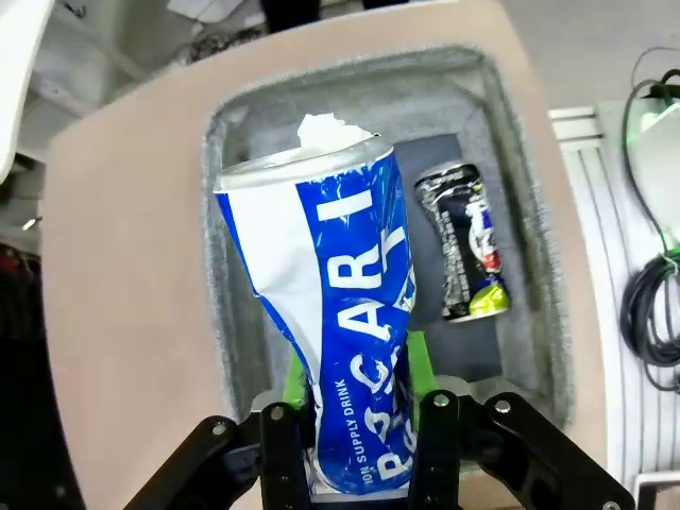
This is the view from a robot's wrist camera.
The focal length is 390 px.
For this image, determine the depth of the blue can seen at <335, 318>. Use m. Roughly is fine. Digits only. 0.10
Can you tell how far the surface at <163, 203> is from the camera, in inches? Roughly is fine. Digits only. 14
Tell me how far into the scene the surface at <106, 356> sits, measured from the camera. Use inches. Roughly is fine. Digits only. 14
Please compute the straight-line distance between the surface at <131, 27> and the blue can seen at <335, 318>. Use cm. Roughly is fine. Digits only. 226
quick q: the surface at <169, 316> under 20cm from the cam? No.
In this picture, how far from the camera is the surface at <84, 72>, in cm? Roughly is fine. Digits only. 128
